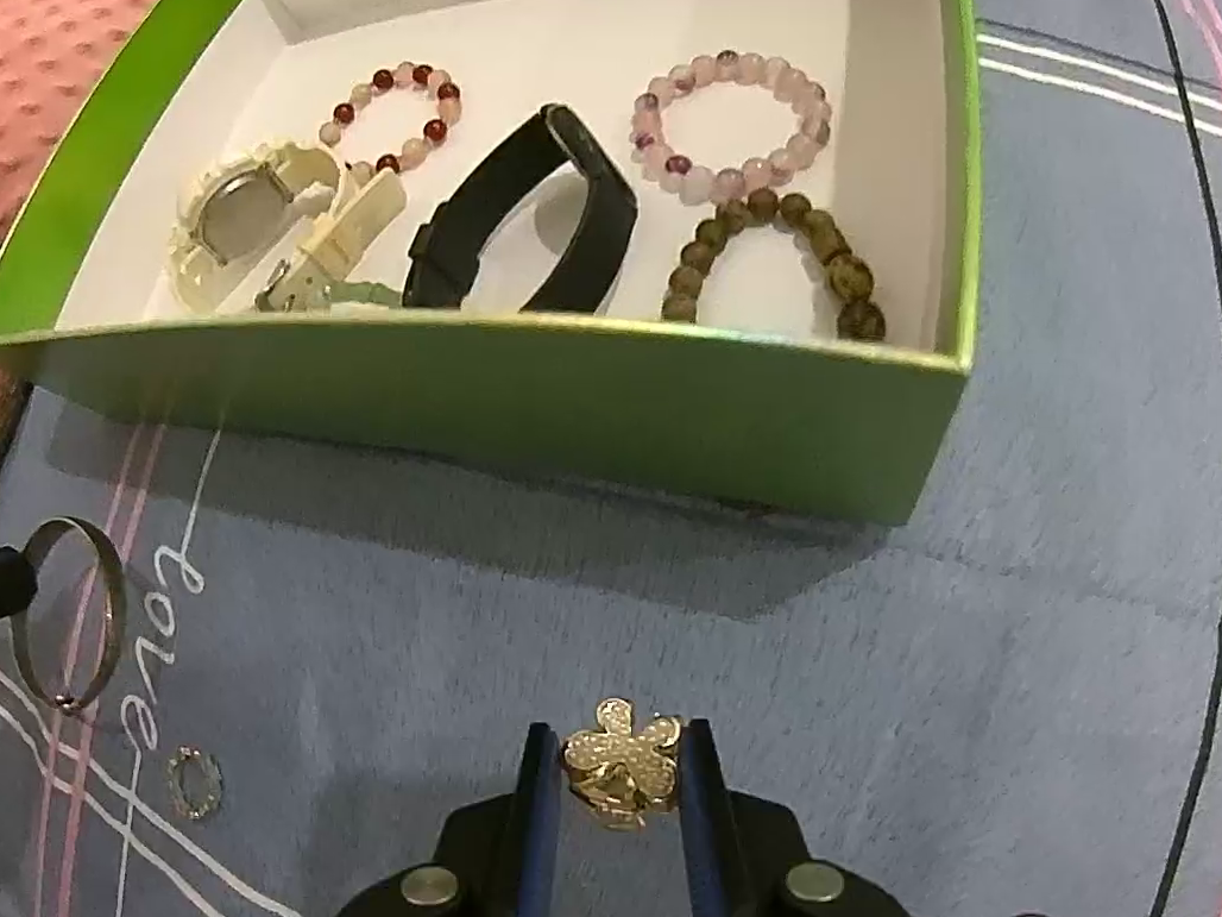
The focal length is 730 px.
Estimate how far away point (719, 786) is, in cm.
9.9
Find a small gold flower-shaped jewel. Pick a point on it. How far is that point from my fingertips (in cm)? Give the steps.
Where the fingertips would meet: at (630, 762), depth ≈ 12.9 cm
Small gold flower-shaped jewel: at (619, 764), depth ≈ 12.5 cm
Ahead = object depth - fingertip depth = 12.5 - 12.9 = -0.4 cm
Right of the fingertips ≈ -0.2 cm
Down from the fingertips ≈ -0.1 cm
Total distance = √(ahead² + right² + down²) = √((-0.4)² + (-0.2)² + (-0.1)²) = 0.5 cm
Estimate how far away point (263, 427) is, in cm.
18.8
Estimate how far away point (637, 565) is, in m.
0.16
